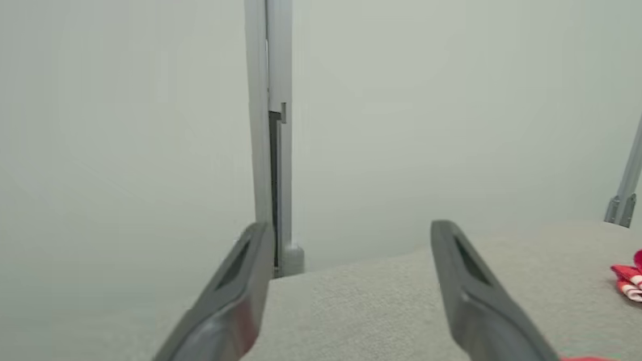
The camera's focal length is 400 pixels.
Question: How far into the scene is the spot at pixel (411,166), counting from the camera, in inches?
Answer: 31.5 in

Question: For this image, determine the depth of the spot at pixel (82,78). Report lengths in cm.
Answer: 57.0 cm

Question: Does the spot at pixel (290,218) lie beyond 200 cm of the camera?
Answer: No

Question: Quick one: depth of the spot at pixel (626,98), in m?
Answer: 0.951 m

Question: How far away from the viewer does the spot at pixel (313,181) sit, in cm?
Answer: 73.8 cm

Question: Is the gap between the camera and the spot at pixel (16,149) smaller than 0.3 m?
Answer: No

